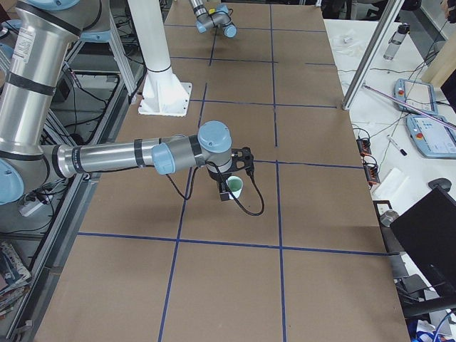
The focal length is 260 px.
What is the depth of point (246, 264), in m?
0.97
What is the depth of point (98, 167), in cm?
72.8
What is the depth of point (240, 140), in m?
1.32
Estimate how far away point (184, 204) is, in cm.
111.4
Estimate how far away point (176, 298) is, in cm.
90.9
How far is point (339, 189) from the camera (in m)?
1.16
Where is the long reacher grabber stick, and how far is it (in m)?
(430, 115), 1.518 m
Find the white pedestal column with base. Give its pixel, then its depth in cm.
(164, 94), 138.3 cm
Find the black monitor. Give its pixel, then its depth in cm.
(427, 230), 82.4 cm
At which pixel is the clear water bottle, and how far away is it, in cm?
(396, 40), 181.6 cm
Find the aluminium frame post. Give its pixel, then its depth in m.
(392, 12), 1.016 m
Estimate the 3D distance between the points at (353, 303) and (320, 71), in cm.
130.3
